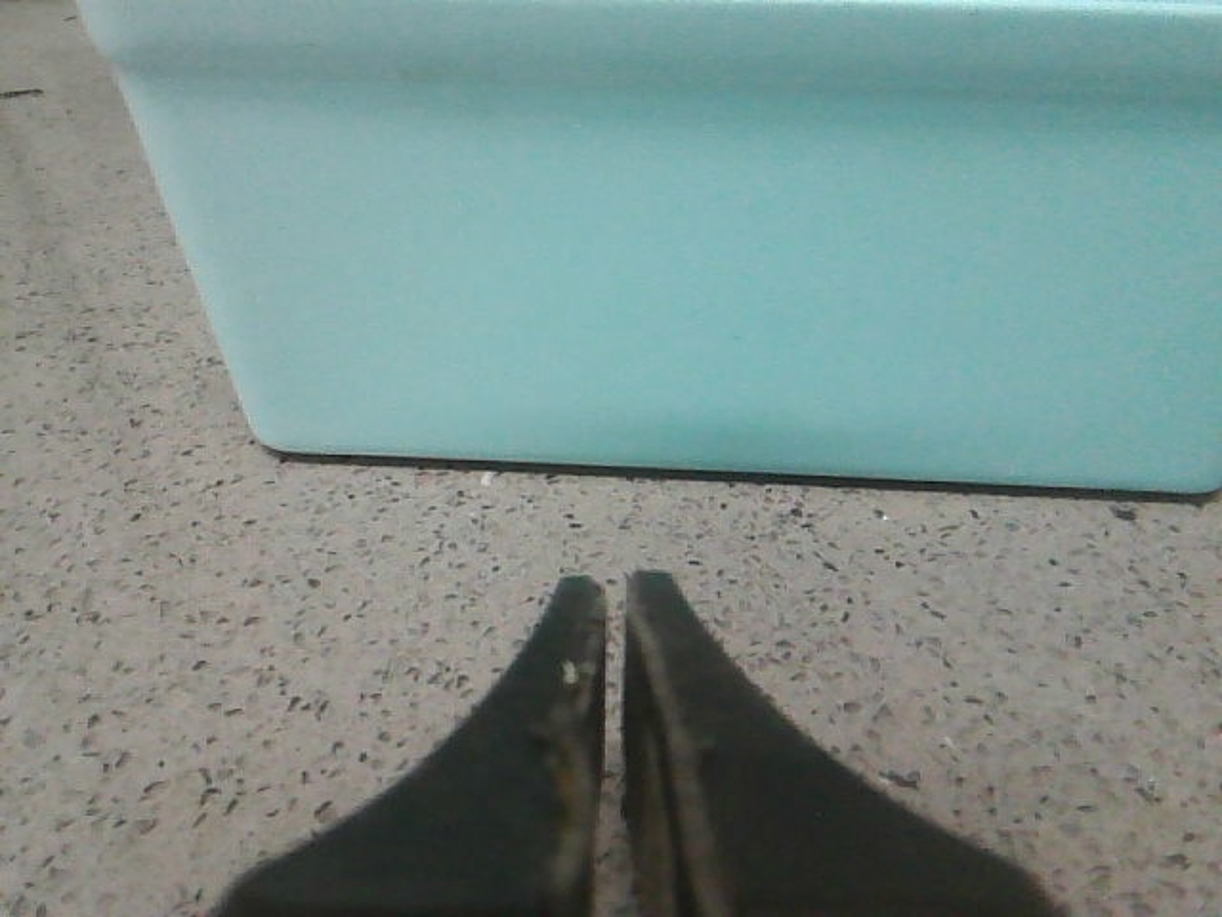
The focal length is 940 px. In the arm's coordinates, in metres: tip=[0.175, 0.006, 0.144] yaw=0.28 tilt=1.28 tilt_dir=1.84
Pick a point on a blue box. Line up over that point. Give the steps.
Blue box: at (705, 239)
Going straight down, the gripper lands at: (587, 860)
Offset right in the picture ≈ 0.016 m
Offset up in the picture ≈ 0.083 m
Picture right, in the arm's axes = (cos(yaw), sin(yaw)) = (cos(0.28), sin(0.28)) = (0.961, 0.276)
Picture up, in the arm's axes = (-sin(yaw), cos(yaw)) = (-0.276, 0.961)
Move = offset right · picture right + offset up · picture up = 0.016 · (0.961, 0.276) + 0.083 · (-0.276, 0.961) = (-0.008, 0.084) m
Goal = tip + move = (0.175, 0.006) + (-0.008, 0.084) = (0.167, 0.090) m
Length of the move = √((-0.008)² + 0.084²) = 0.084 m
Lined up already (within 0.02 m)? 0.084 ≥ 0.02, so no
